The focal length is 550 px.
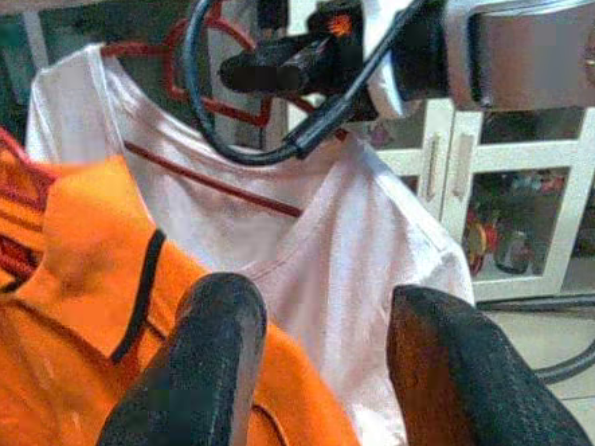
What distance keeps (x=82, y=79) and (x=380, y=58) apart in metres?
0.201

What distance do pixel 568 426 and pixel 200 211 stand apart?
1.121ft

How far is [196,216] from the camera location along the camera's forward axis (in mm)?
389

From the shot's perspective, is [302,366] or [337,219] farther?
[337,219]

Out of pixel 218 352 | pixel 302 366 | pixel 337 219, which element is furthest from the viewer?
pixel 337 219

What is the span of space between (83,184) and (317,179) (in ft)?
0.550

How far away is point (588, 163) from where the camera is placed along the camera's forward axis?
117.8 centimetres

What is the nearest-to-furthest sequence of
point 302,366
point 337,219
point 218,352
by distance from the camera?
point 218,352, point 302,366, point 337,219

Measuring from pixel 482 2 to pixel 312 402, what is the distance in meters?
0.190

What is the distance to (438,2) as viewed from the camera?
0.861 ft

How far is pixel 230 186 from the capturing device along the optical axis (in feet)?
1.232

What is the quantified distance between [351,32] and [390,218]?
0.115 meters

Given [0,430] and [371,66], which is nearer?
[371,66]

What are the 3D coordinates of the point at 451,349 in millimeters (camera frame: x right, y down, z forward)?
(21, 17, 73)

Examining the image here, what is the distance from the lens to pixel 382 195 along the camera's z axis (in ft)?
1.105

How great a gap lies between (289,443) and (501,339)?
192 mm

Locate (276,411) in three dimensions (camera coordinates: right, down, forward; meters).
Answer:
(-0.010, 0.084, 0.242)

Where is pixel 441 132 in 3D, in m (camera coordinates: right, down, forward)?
(0.281, -0.178, 1.089)

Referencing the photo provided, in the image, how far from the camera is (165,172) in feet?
1.246

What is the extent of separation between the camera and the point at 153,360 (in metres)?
0.072

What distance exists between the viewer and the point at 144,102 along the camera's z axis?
1.194ft

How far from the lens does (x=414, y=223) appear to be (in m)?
0.331
